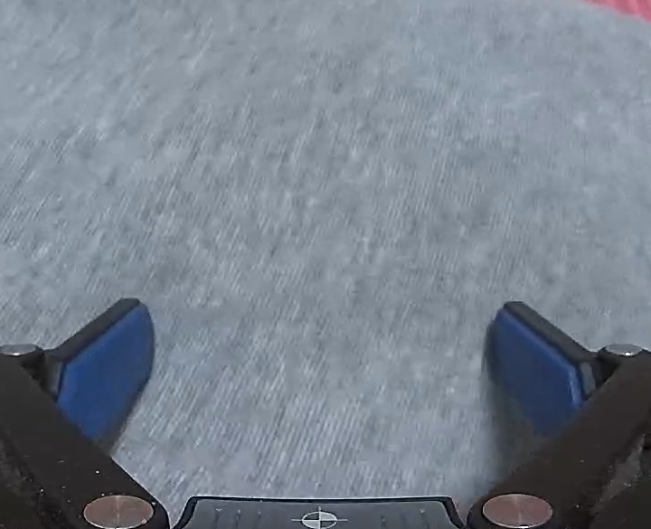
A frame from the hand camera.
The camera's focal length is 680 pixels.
| farther from camera (the spot at (302,93) vs the spot at (33,335)) | the spot at (302,93) |
| the spot at (483,223) camera depth | 16.6 cm |
| camera-to-grey pants seen at (170,97) distance | 17.9 cm |
| proximity winner the spot at (342,233) vs the spot at (436,475) | the spot at (436,475) |
| depth at the spot at (340,307) | 15.9 cm |
